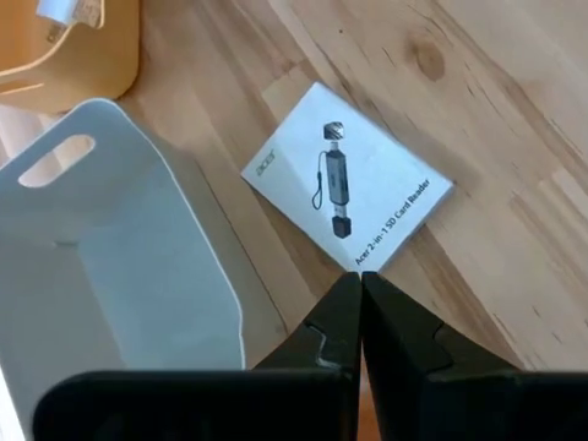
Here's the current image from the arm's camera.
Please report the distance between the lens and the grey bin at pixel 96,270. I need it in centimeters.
33 centimeters
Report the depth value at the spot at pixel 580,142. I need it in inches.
9 inches
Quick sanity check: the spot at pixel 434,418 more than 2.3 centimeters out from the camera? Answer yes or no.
Yes
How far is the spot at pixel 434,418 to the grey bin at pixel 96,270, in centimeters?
33 centimeters
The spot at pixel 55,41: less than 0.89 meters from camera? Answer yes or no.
Yes
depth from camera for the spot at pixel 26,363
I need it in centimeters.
26 centimeters
